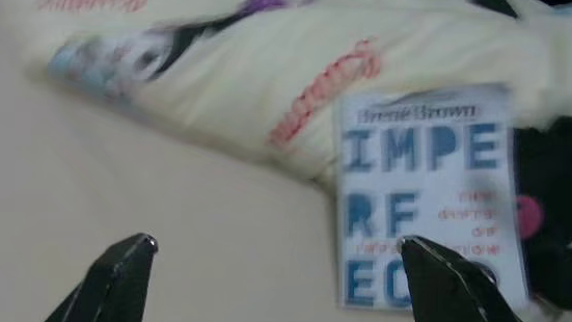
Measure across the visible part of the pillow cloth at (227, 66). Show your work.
Real span ≈ 65.4 cm
Edges: (29, 66), (556, 66)
Span in pixels = 556 - 29 = 527 px
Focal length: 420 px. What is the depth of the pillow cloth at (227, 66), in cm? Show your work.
Distance from the camera = focal length × real span / span in pixels = 420 × 65.4 / 527 = 52.1 cm
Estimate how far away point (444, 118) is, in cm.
41.0
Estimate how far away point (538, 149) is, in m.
0.393
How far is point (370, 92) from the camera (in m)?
0.437
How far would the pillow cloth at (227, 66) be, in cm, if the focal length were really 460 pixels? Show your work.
Distance from the camera = focal length × real span / span in pixels = 460 × 65.4 / 527 = 57.1 cm
